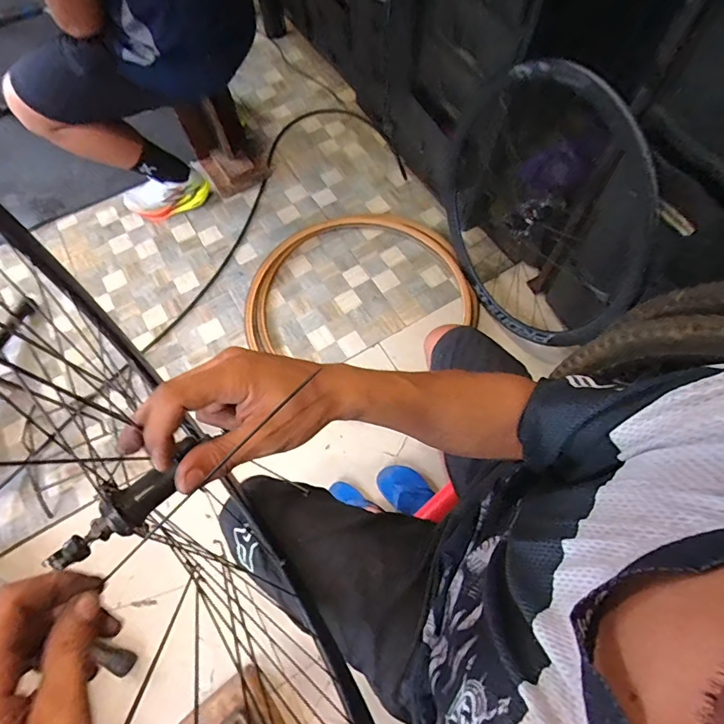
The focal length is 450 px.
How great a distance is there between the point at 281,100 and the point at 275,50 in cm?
26.8

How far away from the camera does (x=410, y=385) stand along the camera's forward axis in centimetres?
37.2

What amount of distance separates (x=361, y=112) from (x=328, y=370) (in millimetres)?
1573

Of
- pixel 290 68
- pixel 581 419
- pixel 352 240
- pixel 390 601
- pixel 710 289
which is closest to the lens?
pixel 581 419

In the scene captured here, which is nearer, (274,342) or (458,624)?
(458,624)

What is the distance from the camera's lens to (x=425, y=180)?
1.474 m

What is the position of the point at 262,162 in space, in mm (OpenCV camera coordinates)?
(-343, -690, 1567)

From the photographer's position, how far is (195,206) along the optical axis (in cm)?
150.2

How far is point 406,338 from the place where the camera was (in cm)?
125.2

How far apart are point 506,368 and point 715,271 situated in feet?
1.244

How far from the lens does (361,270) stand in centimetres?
139.2

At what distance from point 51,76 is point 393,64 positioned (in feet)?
2.826

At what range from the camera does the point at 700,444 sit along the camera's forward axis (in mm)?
252

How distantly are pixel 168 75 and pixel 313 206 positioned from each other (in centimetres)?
52.8

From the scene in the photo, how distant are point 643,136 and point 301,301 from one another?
2.985 feet

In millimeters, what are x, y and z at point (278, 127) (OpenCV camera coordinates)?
(-304, -852, 1643)

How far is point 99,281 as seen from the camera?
1425 millimetres

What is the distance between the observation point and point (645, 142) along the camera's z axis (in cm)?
73.7

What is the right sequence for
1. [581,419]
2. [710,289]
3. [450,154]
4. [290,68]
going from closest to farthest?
[581,419] → [710,289] → [450,154] → [290,68]

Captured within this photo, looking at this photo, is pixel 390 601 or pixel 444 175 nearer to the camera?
pixel 390 601

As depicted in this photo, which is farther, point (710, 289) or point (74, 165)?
point (74, 165)

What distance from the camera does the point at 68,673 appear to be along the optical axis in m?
0.237

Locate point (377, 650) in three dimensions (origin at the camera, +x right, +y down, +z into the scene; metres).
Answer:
(0.018, 0.343, 0.537)
